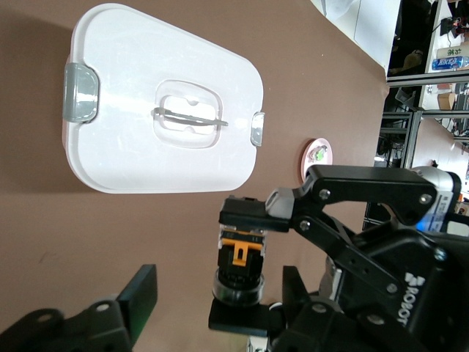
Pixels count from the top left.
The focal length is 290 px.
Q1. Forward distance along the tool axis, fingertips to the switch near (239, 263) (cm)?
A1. 1.6

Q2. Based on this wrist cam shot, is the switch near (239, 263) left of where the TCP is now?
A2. No

